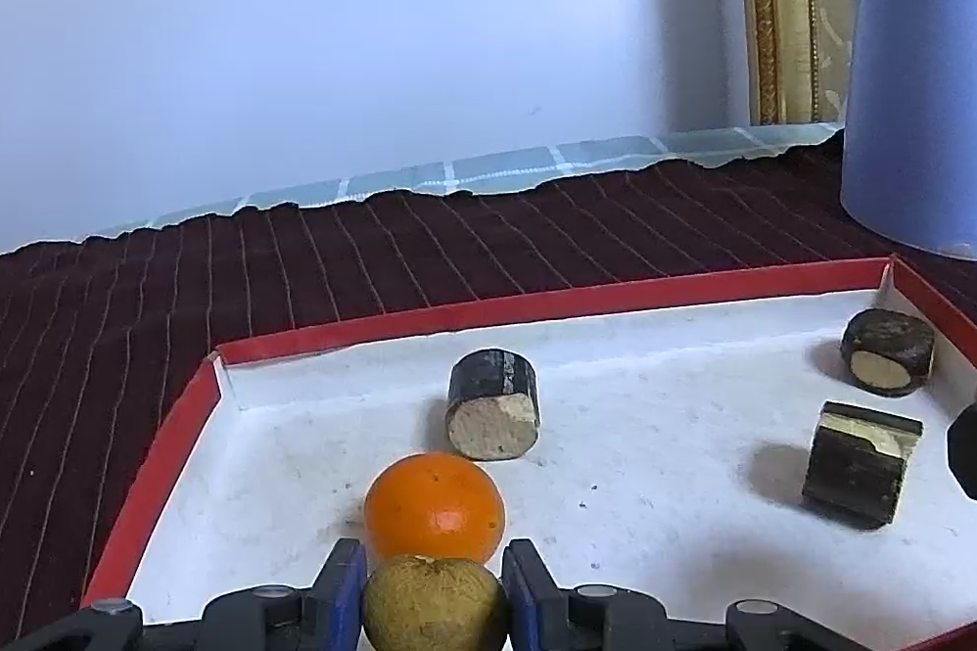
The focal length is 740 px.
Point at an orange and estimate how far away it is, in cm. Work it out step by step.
Position in the image: (432, 505)
Edge pixels: (364, 502), (504, 509)
Apparent size = sqrt((504 - 364)**2 + (509 - 502)**2) = 140 px
Actual size ~ 4.3 cm
Distance = focal length * actual size / apparent size = 740 * 4.3 / 140 = 22.7 cm
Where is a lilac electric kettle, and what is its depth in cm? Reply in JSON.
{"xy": [954, 124], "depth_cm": 32.7}
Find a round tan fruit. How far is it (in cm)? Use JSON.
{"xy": [438, 620], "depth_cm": 12.7}
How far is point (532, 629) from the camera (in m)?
0.104
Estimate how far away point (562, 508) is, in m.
0.247
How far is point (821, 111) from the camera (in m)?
0.672
